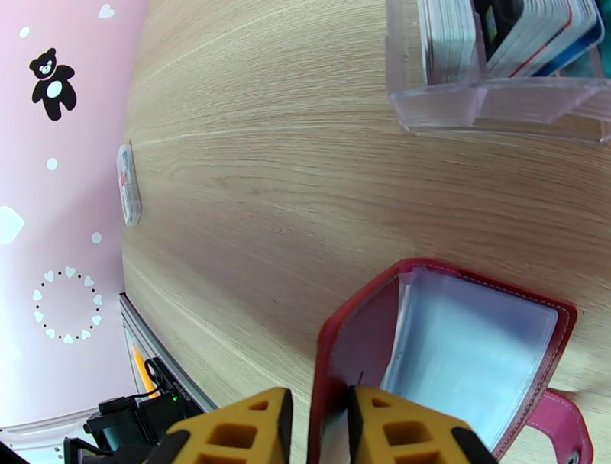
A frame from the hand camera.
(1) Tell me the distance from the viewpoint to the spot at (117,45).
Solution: About 41.5 cm.
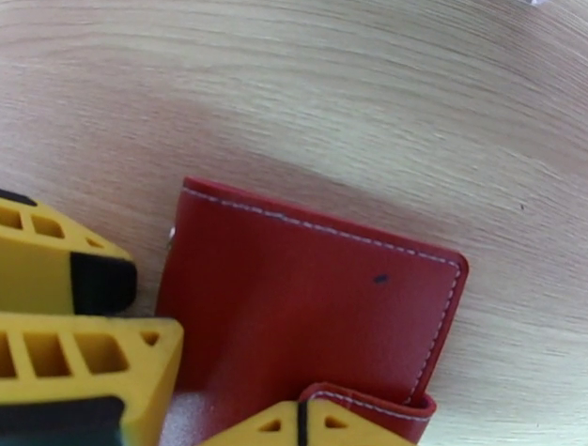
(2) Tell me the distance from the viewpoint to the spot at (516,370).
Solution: About 10.5 cm.
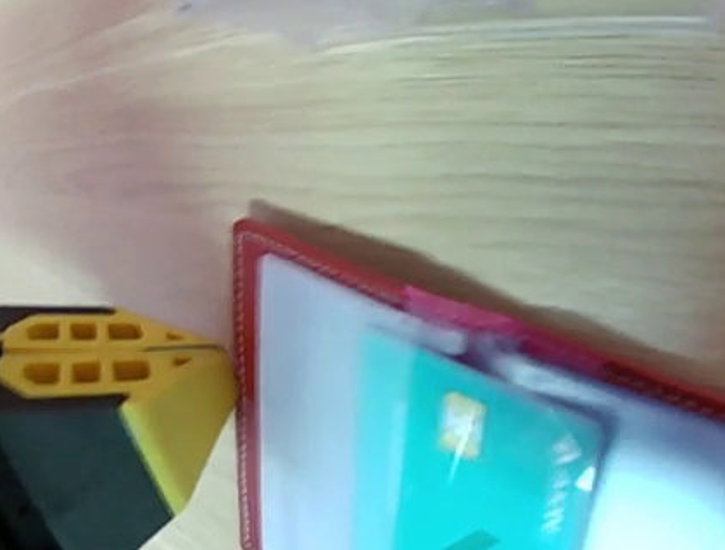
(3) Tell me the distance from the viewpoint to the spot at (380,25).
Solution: About 14.3 cm.
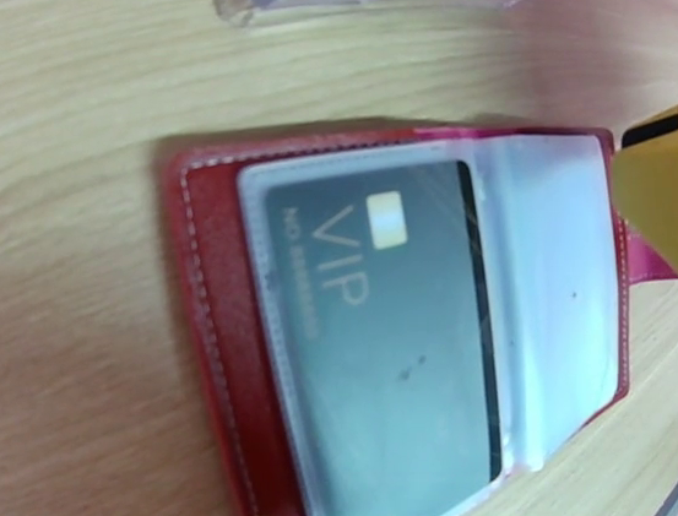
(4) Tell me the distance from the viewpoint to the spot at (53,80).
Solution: About 8.1 cm.
